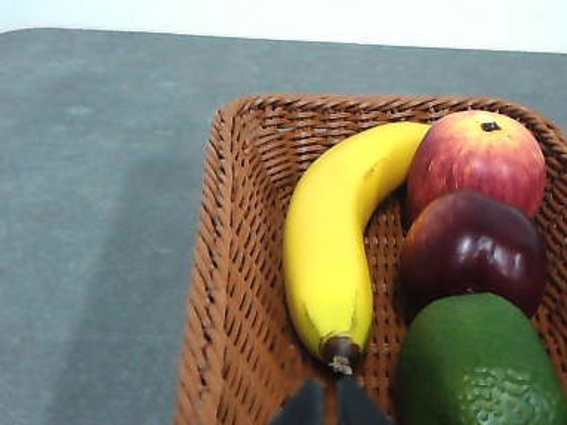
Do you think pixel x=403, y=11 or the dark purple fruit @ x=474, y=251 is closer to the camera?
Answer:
Closer: the dark purple fruit @ x=474, y=251
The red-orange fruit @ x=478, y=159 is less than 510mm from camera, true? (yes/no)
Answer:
yes
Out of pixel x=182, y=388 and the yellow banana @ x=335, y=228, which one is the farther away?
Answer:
My answer is the yellow banana @ x=335, y=228.
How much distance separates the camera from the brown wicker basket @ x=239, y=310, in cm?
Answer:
Depth: 24.7cm.
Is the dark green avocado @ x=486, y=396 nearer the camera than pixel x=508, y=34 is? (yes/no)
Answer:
yes
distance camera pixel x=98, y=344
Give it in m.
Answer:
Roughly 0.305m.
